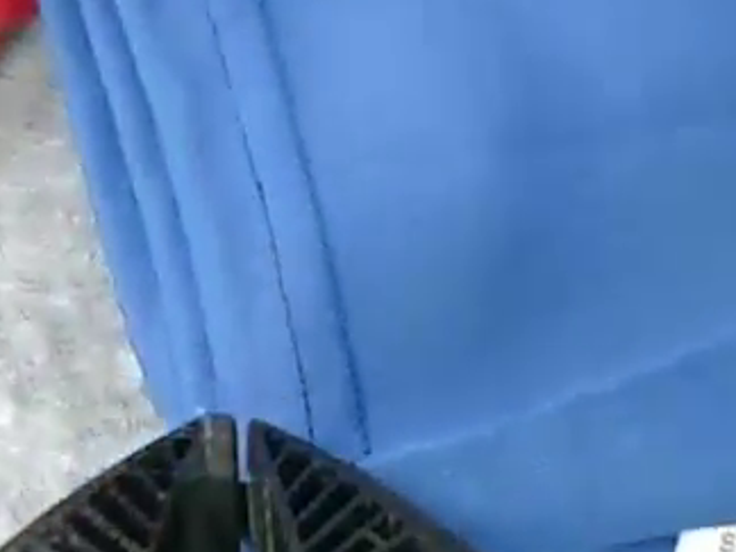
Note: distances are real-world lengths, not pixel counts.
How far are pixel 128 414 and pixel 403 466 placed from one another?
0.138 feet

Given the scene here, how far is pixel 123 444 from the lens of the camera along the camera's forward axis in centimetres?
15.2

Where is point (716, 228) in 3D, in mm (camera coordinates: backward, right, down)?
(-137, 44, -6)

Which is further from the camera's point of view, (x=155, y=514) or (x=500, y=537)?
(x=500, y=537)

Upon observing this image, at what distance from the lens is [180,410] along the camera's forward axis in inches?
5.66

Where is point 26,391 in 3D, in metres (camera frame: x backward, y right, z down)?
(-0.151, -0.051, 0.017)

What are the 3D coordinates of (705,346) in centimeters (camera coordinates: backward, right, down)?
(-13.8, 4.3, 0.9)

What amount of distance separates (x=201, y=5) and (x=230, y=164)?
2.1 cm

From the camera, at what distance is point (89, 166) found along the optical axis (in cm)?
14.0

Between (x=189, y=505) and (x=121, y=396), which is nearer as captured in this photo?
(x=189, y=505)

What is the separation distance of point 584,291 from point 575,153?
1.8 cm

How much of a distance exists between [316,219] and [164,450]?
3.7 cm

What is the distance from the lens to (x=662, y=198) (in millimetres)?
136

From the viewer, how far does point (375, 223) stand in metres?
0.14

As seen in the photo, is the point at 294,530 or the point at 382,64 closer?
the point at 294,530

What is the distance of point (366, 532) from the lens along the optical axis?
0.10 m

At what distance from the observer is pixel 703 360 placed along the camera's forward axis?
13.8cm

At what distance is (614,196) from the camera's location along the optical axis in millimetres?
136

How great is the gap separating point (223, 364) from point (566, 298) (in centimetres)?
4.6

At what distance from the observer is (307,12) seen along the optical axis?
0.443 ft

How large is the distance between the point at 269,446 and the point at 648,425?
0.167ft
